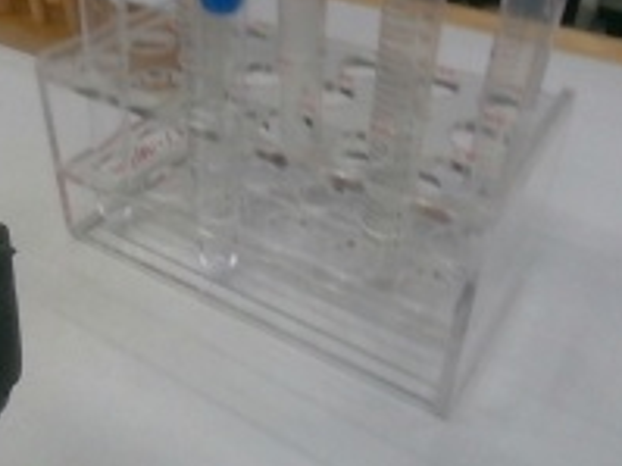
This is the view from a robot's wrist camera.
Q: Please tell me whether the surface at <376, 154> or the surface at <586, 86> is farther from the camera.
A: the surface at <586, 86>
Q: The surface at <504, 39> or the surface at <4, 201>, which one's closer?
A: the surface at <504, 39>
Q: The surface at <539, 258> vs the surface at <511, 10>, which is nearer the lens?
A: the surface at <511, 10>
